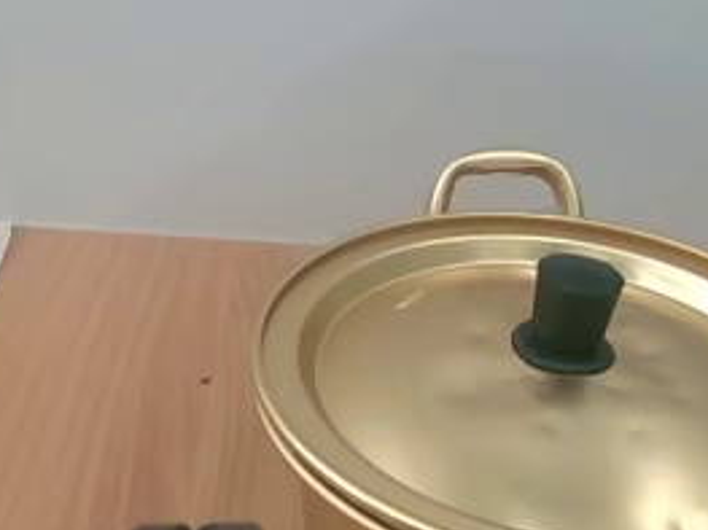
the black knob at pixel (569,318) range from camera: 0.278 m
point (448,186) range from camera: 0.376 m
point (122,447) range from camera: 0.360 m
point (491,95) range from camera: 0.473 m
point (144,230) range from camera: 0.504 m
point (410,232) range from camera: 0.354 m
